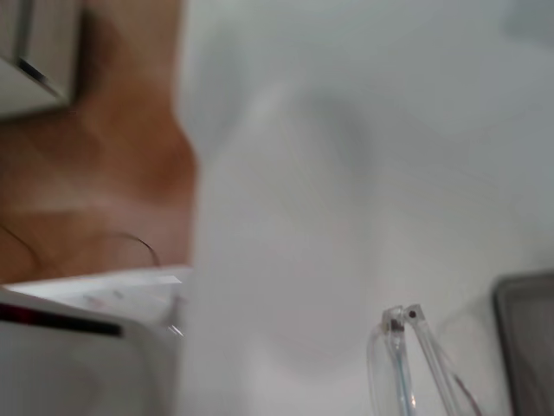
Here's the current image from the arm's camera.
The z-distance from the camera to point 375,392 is 11.2 in.
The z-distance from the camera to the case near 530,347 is 10.6 in.
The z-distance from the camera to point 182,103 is 14.7 in.
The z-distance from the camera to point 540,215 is 11.4 in.
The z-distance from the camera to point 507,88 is 12.6 in.
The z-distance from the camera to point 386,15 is 14.0 in.
